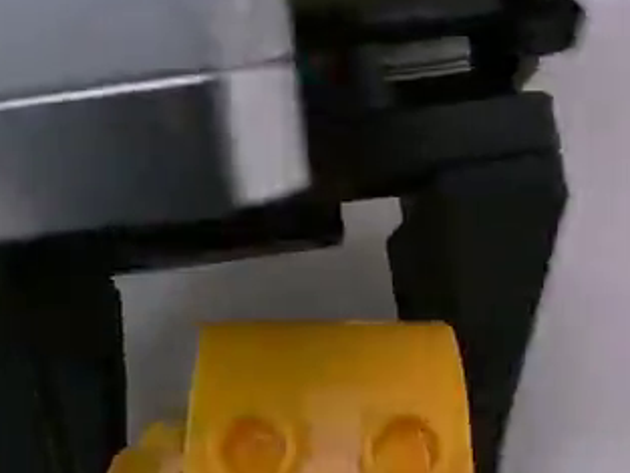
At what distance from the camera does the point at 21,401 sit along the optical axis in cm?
11.5

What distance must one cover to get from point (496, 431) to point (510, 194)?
3.7cm

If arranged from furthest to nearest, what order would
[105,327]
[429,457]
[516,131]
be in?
[105,327] > [516,131] > [429,457]

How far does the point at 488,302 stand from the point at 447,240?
0.038 feet

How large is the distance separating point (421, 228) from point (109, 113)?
7.6cm

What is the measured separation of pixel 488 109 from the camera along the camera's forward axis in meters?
0.114

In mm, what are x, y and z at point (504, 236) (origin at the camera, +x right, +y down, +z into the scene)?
(28, 0, 115)

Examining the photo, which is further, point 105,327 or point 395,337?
point 105,327

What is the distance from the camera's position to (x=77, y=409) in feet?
0.412

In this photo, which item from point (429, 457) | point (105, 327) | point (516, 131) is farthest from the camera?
point (105, 327)

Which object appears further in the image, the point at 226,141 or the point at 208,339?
the point at 208,339

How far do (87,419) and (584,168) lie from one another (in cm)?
14.4

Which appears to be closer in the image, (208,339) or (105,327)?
(208,339)

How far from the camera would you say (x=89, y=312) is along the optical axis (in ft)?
0.450

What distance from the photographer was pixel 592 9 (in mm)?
251

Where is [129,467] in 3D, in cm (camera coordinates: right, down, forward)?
(-2.9, 3.6, 12.2)

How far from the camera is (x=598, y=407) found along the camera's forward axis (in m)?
0.166

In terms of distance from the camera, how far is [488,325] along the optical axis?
11.7cm

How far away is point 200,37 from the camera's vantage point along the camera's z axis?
0.054 m

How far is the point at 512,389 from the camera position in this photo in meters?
0.121

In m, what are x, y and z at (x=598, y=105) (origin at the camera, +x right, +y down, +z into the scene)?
(0.081, -0.037, 0.224)
